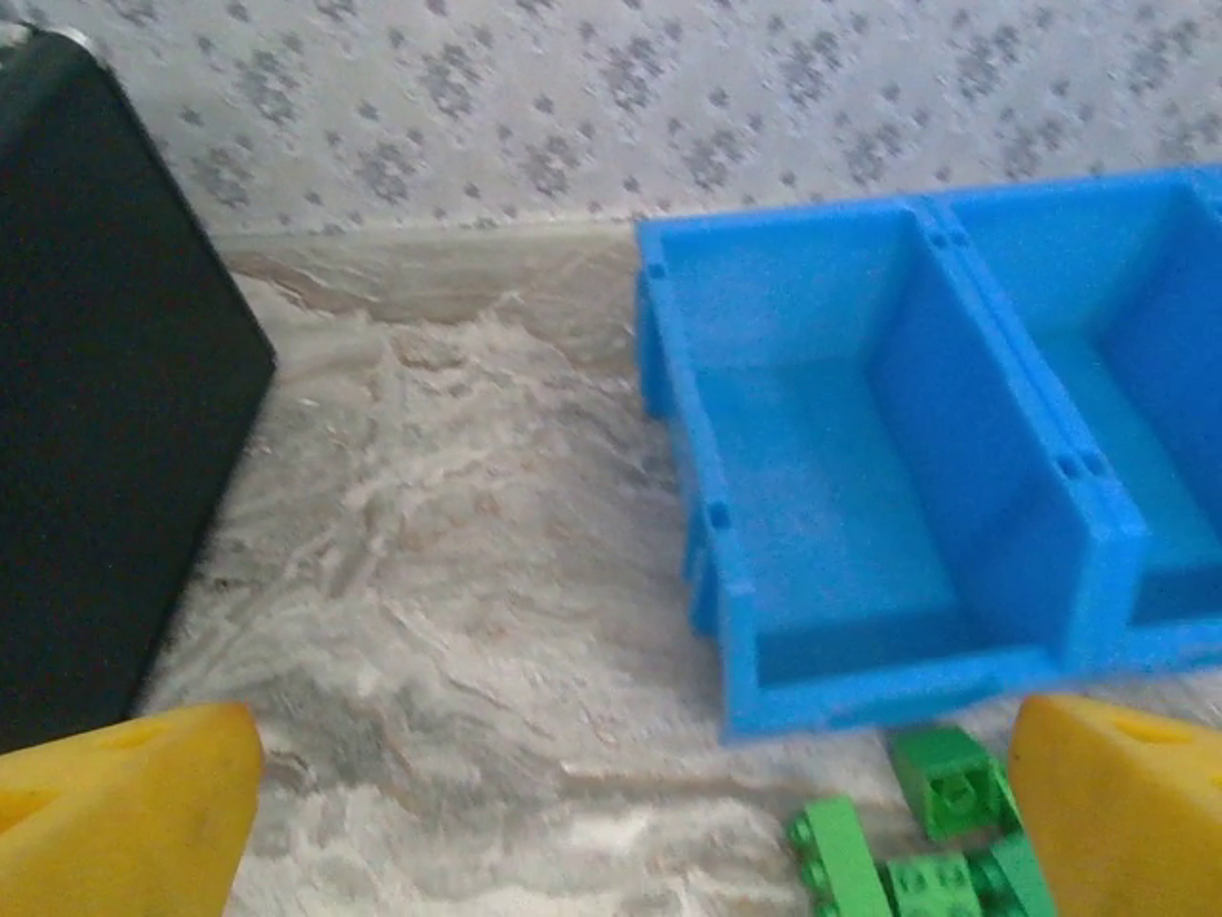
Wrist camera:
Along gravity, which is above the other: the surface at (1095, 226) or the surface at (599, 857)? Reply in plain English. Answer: It's the surface at (1095, 226).
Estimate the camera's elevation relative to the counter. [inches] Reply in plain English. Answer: It's 14 inches up.
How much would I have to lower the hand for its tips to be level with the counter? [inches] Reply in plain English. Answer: The tips are 10 inches up.
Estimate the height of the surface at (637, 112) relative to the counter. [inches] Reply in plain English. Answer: It's 3 inches up.
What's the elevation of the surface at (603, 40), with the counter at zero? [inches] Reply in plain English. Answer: Its height is 5 inches.
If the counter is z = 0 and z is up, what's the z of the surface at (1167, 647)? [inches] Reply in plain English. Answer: It's 2 inches up.
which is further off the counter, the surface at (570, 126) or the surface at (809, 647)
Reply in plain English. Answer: It's the surface at (570, 126).
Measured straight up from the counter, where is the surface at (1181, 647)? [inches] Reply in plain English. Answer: It's 2 inches up.
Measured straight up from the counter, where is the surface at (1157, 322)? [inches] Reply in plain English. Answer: It's 2 inches up.
